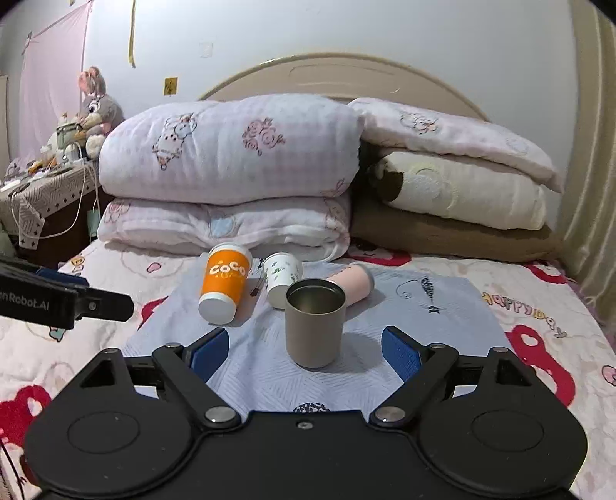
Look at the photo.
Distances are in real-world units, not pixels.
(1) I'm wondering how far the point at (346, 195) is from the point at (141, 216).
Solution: 51.3 cm.
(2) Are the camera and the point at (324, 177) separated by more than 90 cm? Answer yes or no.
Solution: No.
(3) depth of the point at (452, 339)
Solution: 41.1 cm.
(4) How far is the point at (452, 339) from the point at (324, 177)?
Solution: 38.1 cm.
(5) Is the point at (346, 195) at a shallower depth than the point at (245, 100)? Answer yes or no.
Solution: No.
